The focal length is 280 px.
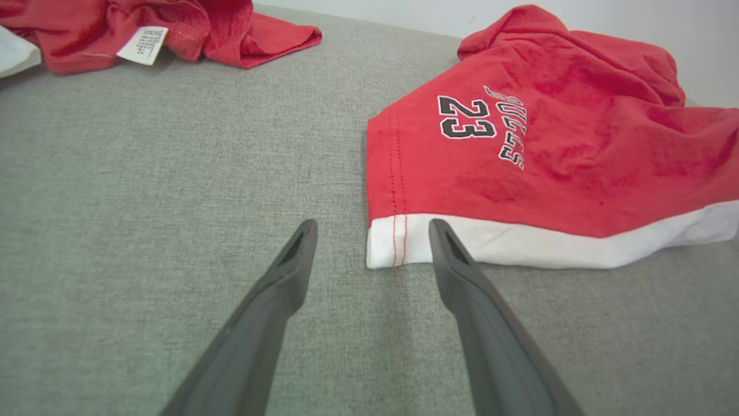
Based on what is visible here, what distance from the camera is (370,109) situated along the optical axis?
17.8 centimetres

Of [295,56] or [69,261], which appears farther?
[295,56]

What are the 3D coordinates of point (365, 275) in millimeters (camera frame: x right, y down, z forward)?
(-1, 31, 113)

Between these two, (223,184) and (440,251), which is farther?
(223,184)

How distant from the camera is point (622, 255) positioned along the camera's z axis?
139 mm

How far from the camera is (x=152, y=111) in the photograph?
0.483 ft

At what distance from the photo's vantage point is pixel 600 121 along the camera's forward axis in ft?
0.638

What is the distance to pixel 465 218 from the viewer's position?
12.8 centimetres

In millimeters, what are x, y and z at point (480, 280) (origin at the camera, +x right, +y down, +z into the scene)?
(31, 22, 75)

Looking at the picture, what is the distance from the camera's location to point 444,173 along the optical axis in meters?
0.137

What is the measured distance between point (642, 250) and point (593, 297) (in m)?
0.049

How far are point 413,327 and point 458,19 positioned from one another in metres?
0.582

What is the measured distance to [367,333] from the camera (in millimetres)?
101

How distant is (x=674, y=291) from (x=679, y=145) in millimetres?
89

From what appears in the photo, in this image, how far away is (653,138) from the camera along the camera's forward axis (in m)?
0.163

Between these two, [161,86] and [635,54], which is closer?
[161,86]
